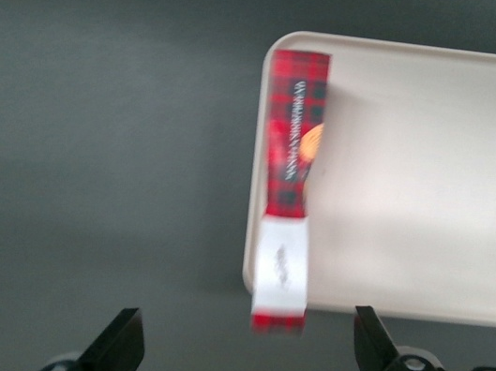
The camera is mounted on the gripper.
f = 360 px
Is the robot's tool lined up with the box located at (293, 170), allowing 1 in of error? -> nope
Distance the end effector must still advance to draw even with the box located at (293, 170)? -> 128 mm
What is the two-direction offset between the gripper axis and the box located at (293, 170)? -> 29 mm to the right, 50 mm up
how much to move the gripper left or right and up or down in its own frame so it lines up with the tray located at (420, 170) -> 162 mm to the right, 41 mm up
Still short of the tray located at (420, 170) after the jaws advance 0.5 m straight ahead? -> nope
